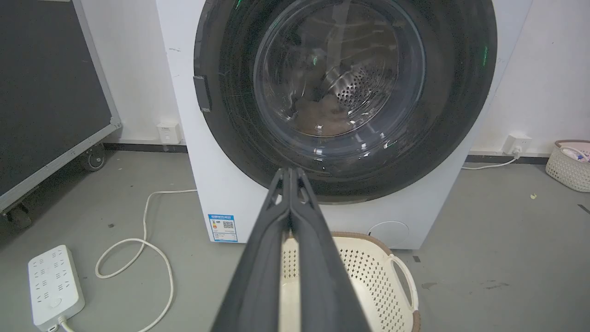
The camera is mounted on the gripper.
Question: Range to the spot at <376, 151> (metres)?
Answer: 0.46 metres

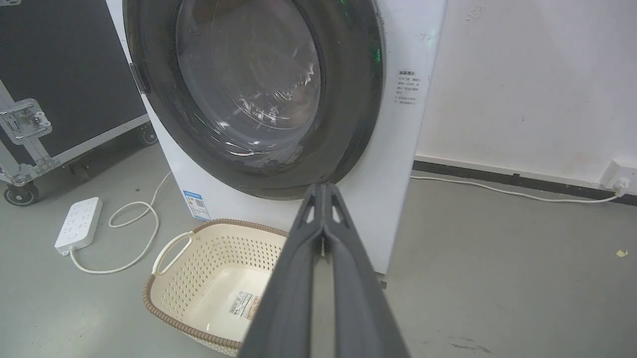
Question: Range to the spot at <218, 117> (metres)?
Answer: 0.53 metres

